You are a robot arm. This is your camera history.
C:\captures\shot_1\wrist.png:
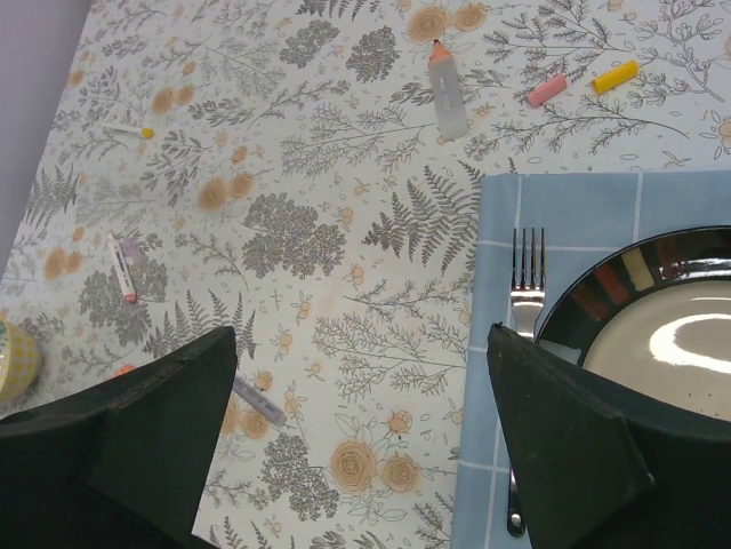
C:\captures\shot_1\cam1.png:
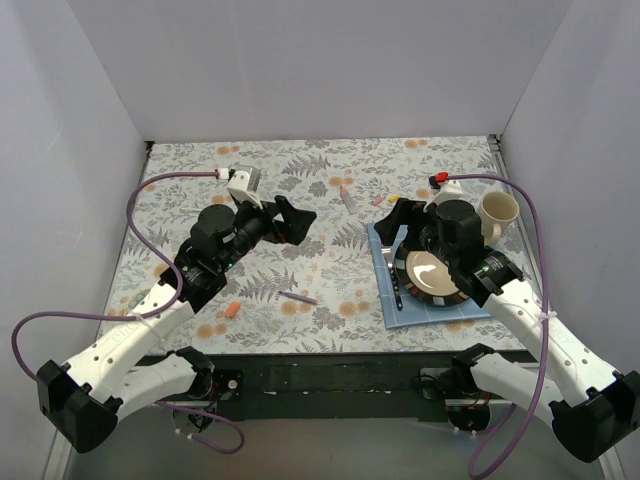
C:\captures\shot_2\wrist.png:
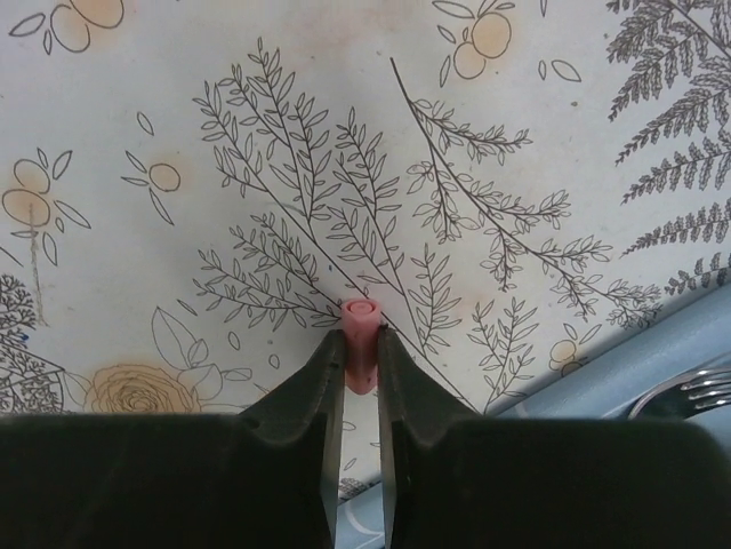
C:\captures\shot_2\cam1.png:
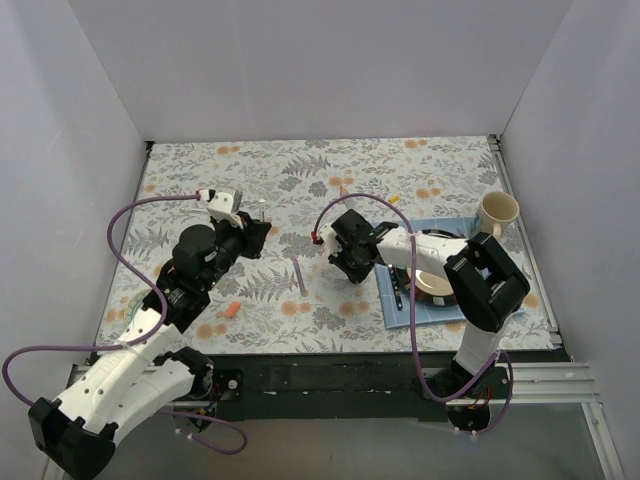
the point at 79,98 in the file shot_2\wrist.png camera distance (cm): 11.4
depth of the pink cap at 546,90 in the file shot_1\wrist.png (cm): 36.3
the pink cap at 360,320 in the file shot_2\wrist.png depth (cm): 13.8
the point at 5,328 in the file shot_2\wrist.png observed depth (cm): 14.6
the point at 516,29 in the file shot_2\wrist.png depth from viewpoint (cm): 10.9
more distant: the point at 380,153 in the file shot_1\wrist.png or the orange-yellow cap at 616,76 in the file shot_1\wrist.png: point at 380,153 in the file shot_1\wrist.png
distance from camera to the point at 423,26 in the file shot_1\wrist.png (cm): 43.3
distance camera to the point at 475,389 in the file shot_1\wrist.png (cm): 33.3
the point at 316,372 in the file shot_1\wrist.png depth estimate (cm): 40.1
